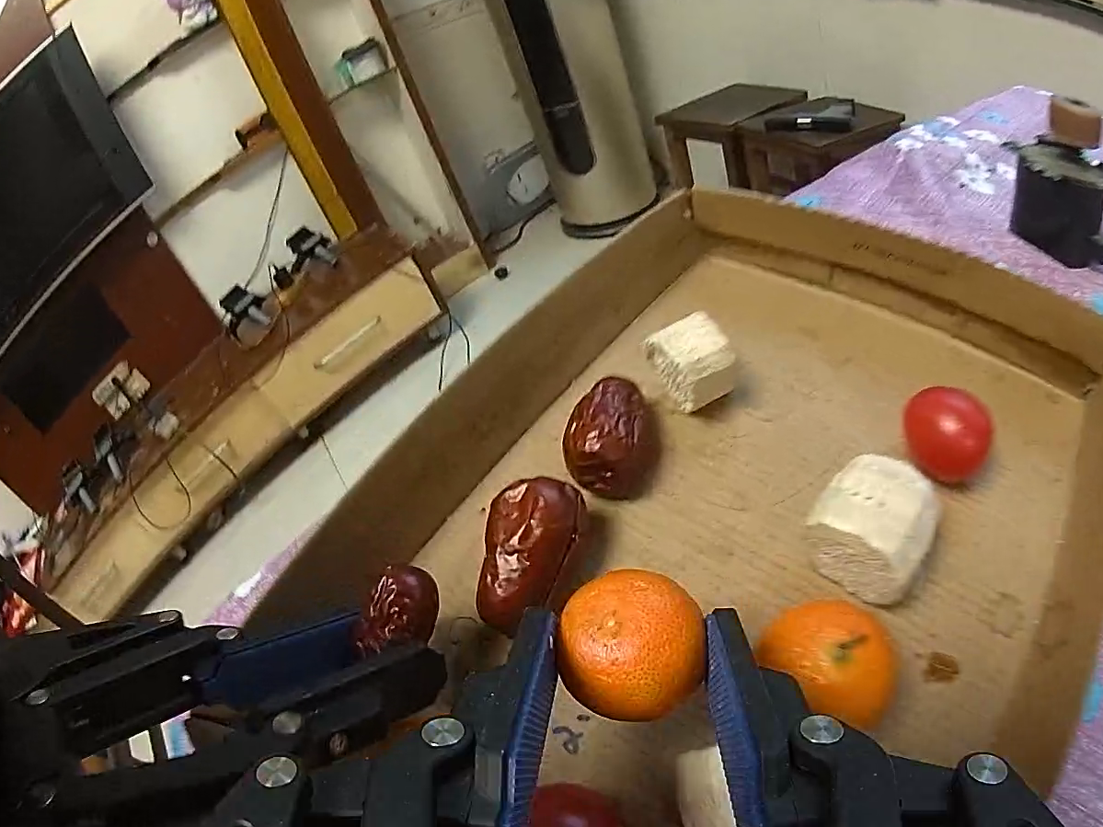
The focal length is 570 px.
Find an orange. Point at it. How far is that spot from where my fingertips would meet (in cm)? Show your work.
Where the fingertips would meet: at (630, 634), depth ≈ 12.9 cm
Orange: at (629, 656), depth ≈ 10.7 cm
Ahead = object depth - fingertip depth = 10.7 - 12.9 = -2.2 cm
Right of the fingertips ≈ 0.0 cm
Down from the fingertips ≈ -0.2 cm
Straight-line distance = √(ahead² + right² + down²) = √((-2.2)² + 0.0² + (-0.2)²) = 2.2 cm
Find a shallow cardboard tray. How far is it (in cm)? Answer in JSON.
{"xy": [839, 315], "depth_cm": 22.3}
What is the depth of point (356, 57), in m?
1.21
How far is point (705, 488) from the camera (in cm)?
18.5
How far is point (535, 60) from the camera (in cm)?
133.9
